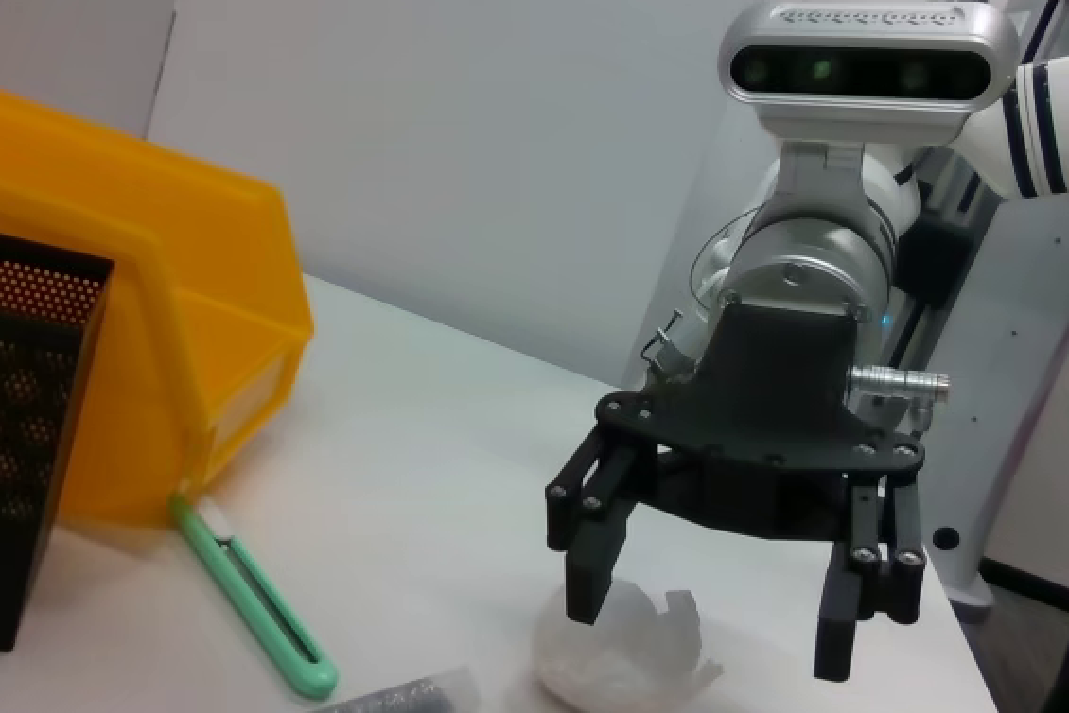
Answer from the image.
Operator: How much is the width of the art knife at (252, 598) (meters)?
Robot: About 0.016 meters.
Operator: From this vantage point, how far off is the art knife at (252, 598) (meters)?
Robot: I'd estimate 0.411 meters.
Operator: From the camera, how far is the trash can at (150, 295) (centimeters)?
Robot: Close to 40.4 centimeters.
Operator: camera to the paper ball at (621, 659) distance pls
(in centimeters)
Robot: Around 42.5 centimeters.
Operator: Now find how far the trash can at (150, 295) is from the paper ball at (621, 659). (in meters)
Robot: It's about 0.215 meters.
